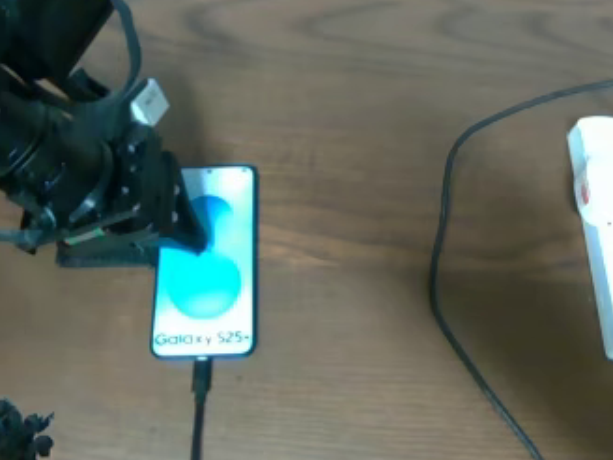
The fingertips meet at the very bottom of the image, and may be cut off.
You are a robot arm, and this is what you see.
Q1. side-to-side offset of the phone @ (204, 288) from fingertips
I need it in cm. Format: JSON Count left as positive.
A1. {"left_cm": 8.8}

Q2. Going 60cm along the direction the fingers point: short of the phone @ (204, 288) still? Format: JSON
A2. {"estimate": false}

